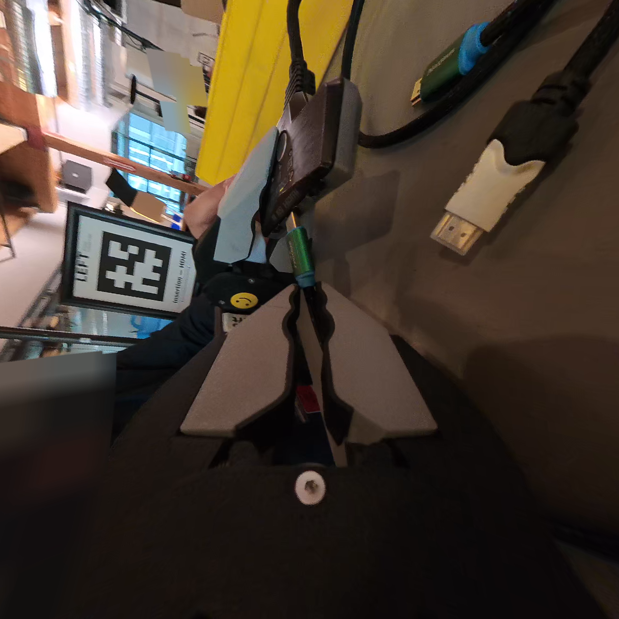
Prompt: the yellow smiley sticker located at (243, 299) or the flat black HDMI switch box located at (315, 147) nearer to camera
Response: The yellow smiley sticker located at (243, 299) and the flat black HDMI switch box located at (315, 147) differ in depth, and the closer of them is the flat black HDMI switch box.

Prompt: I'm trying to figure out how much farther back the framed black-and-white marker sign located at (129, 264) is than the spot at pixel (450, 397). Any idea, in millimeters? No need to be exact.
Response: Along the viewing axis, the framed black-and-white marker sign located at (129, 264) lies beyond the spot at pixel (450, 397) by 589 mm.

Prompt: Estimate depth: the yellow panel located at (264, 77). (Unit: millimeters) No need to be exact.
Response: From the lens, the yellow panel located at (264, 77) is about 266 mm away.

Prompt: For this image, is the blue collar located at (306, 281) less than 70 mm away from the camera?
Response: No

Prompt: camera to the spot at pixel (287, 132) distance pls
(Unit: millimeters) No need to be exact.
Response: The camera sees the spot at pixel (287, 132) at a depth of 140 mm.

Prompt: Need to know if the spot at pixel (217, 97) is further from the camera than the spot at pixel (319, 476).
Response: Yes

